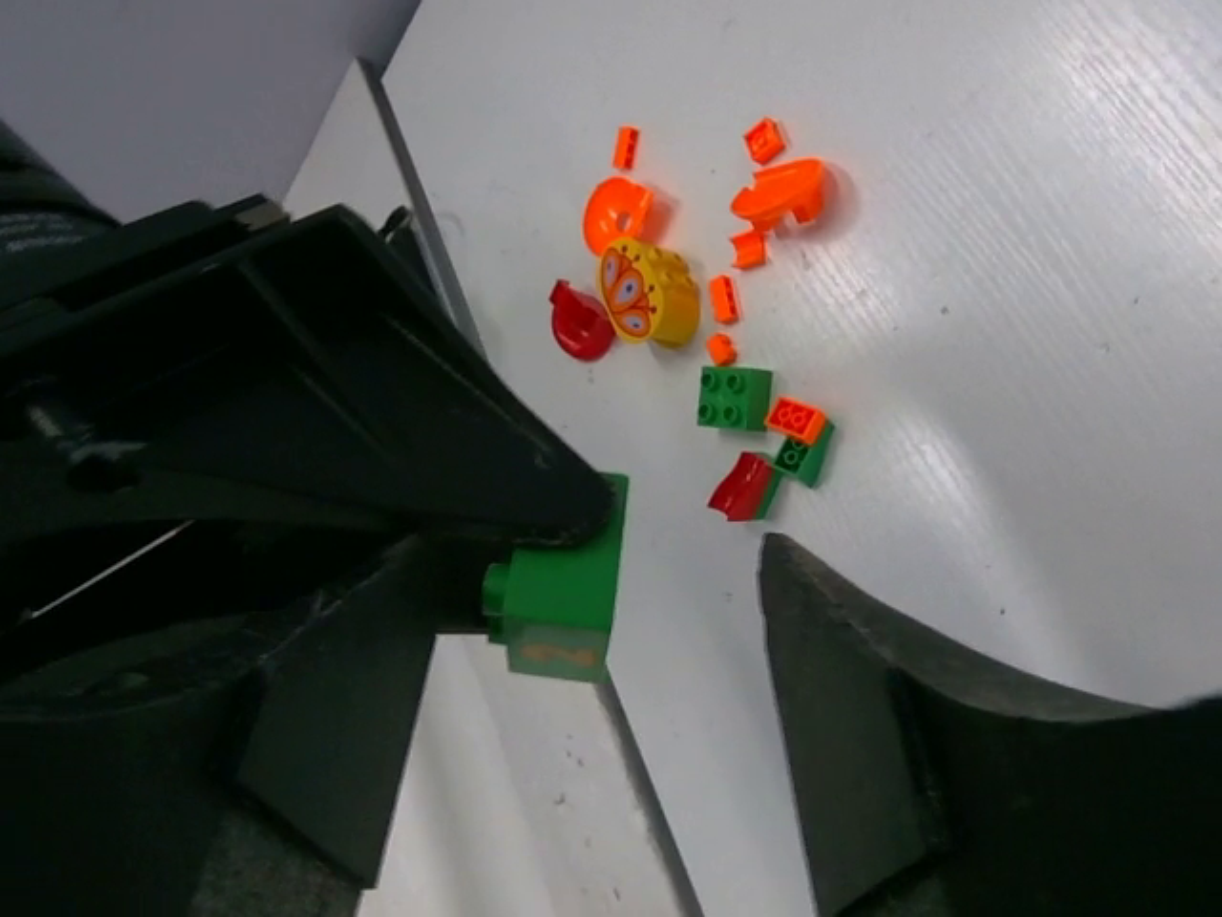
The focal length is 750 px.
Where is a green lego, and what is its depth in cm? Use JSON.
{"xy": [548, 600], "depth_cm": 12.8}
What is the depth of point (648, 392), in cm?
44.5
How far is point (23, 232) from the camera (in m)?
0.147
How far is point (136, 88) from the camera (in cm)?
64.3
